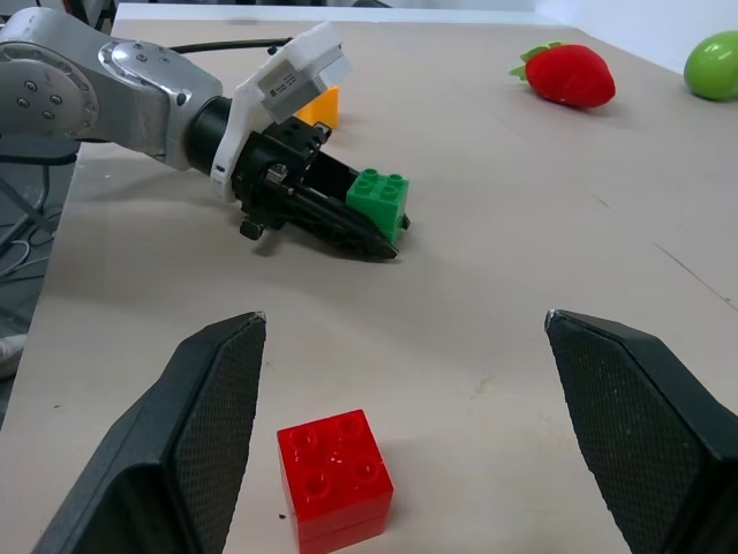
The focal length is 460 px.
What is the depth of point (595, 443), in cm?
8.3
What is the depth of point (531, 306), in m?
0.248
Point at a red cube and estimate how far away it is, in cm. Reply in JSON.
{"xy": [338, 474], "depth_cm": 13.7}
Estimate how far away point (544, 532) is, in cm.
15.4
